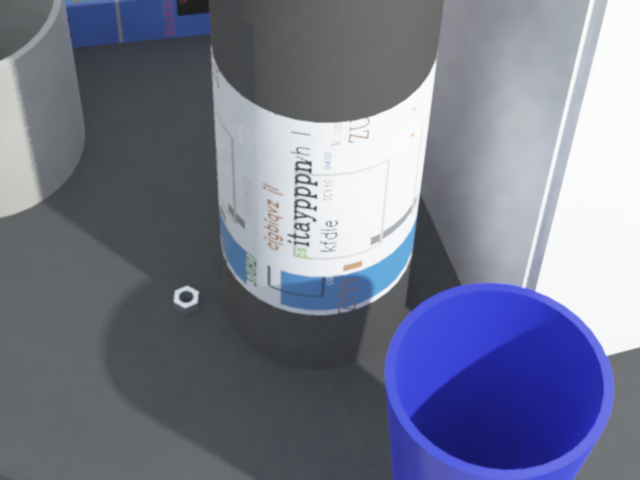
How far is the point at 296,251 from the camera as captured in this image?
52.2 centimetres

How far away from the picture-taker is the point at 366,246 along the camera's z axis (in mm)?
524

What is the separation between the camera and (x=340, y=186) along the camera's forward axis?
491 millimetres

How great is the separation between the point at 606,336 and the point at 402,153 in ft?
0.455

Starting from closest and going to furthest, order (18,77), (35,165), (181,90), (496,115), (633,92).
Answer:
(633,92), (496,115), (18,77), (35,165), (181,90)

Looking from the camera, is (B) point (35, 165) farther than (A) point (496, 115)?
Yes

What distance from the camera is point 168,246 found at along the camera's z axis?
62.0cm

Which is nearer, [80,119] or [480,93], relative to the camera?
[480,93]

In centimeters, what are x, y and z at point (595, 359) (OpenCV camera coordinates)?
(8.8, 3.8, 46.5)

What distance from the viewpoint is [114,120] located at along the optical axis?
0.662 meters

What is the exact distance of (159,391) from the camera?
1.894ft

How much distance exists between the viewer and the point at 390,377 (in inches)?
17.97

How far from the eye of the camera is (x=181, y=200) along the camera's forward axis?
0.635 metres

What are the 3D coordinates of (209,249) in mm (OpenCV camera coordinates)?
(-47, 4, 620)

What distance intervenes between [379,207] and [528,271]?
0.063 metres

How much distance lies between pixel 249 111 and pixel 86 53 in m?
0.234

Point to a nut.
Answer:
(186, 294)

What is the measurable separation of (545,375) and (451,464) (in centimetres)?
7.2
